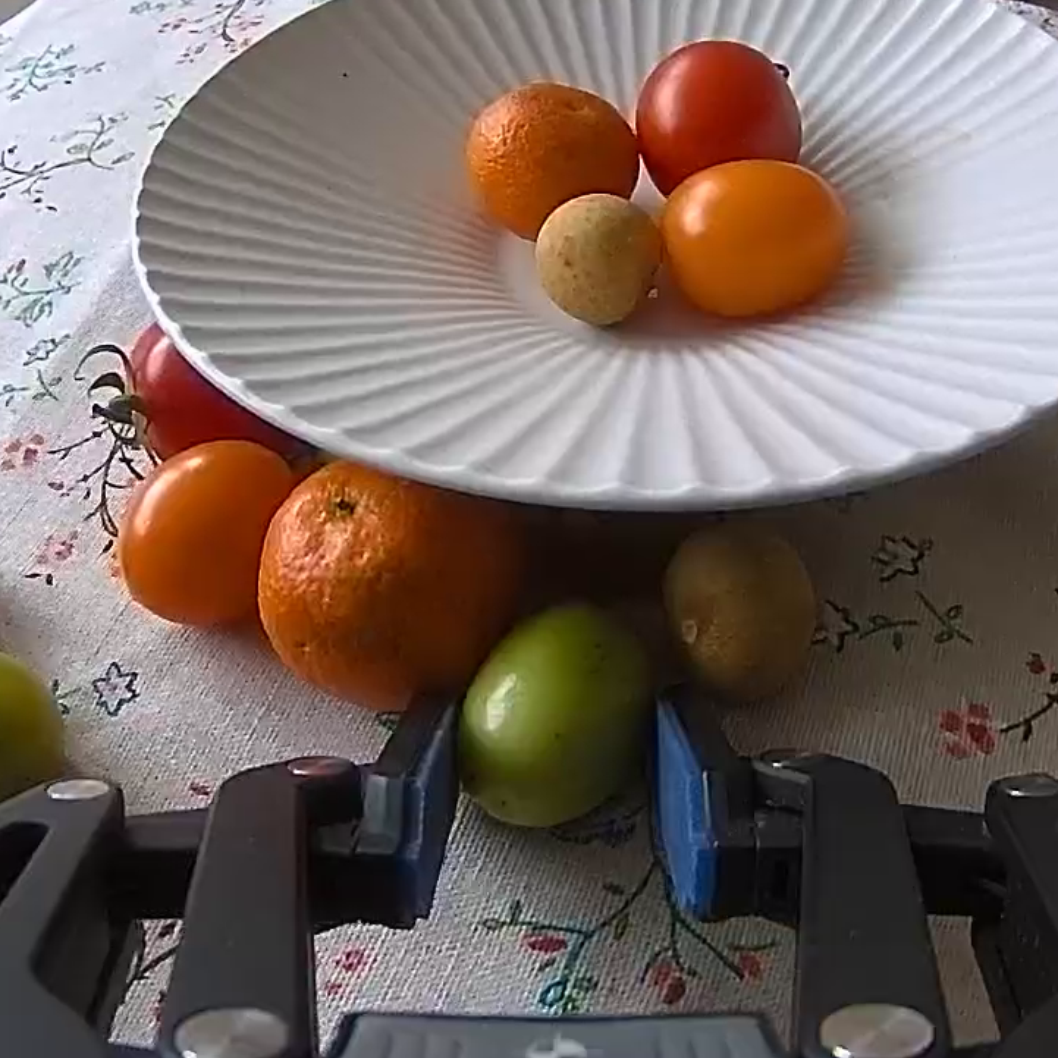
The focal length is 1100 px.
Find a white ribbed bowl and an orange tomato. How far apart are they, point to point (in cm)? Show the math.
White ribbed bowl: at (320, 257), depth ≈ 21.3 cm
Orange tomato: at (752, 231), depth ≈ 20.3 cm
Difference across the image ≈ 8.5 cm
Depth difference = 21.3 − 20.3 = 1.0 cm
Distance = √(difference across the image² + depth difference²) = √(8.5² + 1.0²) = 8.6 cm
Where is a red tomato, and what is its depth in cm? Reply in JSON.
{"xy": [710, 104], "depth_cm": 22.1}
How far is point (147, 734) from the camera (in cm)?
17.5
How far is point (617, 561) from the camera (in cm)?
18.5
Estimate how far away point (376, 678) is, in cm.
15.7
